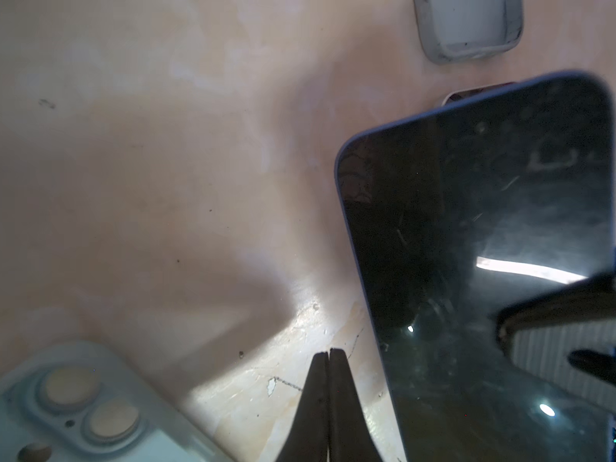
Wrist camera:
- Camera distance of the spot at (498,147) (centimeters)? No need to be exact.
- 7 cm
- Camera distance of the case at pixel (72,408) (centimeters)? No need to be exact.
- 9 cm
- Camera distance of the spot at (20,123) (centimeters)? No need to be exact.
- 8 cm
